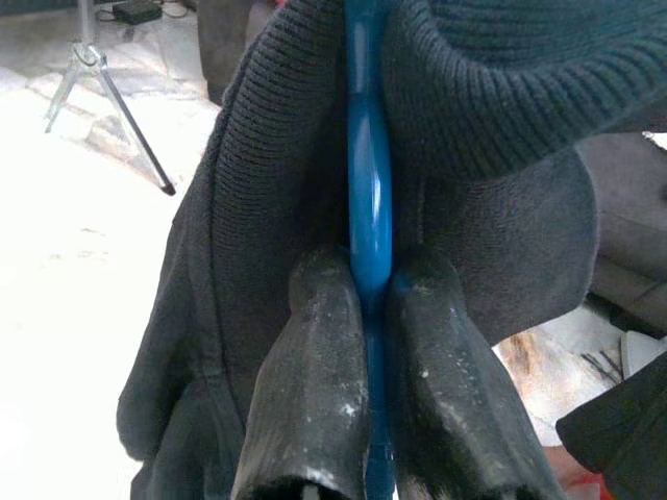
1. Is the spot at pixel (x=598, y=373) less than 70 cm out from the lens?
Nope.
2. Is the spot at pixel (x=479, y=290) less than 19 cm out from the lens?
Yep.
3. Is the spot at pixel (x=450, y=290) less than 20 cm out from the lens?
Yep.
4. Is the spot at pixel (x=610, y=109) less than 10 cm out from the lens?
Yep.
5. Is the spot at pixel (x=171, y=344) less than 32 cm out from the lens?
Yep.
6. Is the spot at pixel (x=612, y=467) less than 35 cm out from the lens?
Nope.
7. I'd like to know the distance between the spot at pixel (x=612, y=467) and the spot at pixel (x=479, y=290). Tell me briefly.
Close to 72.5 cm.
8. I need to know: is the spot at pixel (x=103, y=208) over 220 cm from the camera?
Nope.
